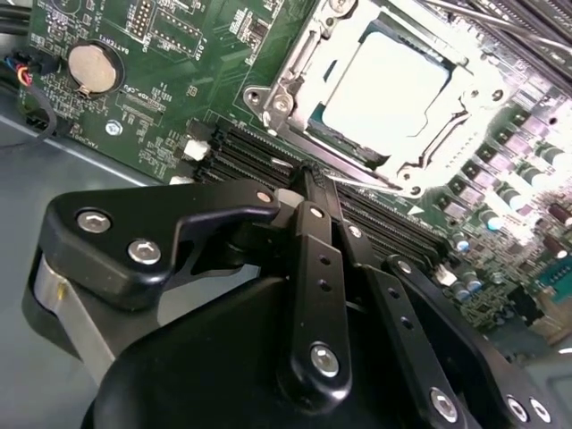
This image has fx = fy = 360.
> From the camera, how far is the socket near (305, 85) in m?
Depth: 0.152m.
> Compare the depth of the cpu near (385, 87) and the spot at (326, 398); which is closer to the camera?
It looks like the spot at (326, 398) is nearer.
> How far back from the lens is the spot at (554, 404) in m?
Estimated at 0.166m.
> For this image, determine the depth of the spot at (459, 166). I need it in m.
Approximately 0.178m.
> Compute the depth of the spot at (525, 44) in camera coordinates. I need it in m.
It's 0.147m away.
